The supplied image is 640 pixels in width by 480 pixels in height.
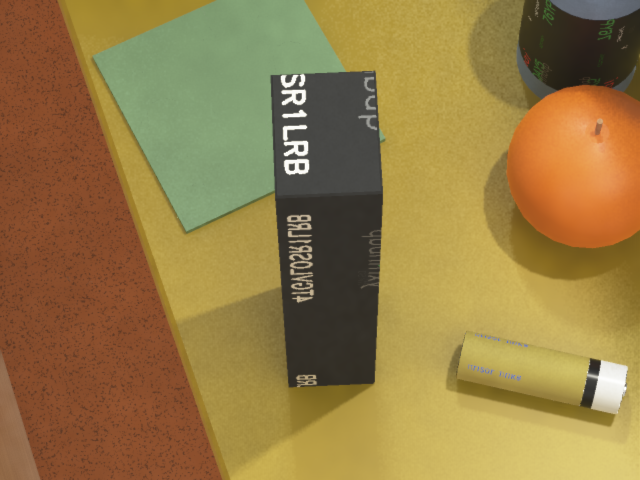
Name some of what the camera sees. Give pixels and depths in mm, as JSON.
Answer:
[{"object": "battery", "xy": [542, 372], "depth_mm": 846}, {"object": "tile", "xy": [213, 98], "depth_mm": 919}]

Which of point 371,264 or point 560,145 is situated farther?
point 560,145

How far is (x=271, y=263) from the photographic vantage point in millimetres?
889

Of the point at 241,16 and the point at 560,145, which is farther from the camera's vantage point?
the point at 241,16

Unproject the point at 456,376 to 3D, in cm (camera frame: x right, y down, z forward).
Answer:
(5.8, 5.8, 85.5)

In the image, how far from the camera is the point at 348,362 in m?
0.840

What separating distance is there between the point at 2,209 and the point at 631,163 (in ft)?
3.244

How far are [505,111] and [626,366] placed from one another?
0.454 feet

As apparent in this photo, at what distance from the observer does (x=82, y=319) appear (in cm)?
170.0

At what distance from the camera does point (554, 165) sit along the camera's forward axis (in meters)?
0.841

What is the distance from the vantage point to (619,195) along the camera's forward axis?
2.755 ft

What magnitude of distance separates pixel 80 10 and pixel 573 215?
0.258 metres

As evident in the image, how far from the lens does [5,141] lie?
1.768 m

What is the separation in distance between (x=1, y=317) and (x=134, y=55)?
808mm

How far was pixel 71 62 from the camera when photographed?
1.799 meters

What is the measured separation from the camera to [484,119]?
917mm

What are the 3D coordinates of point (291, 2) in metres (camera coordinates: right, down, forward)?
(-0.013, -0.111, 0.939)

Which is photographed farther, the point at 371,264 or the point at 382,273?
the point at 382,273
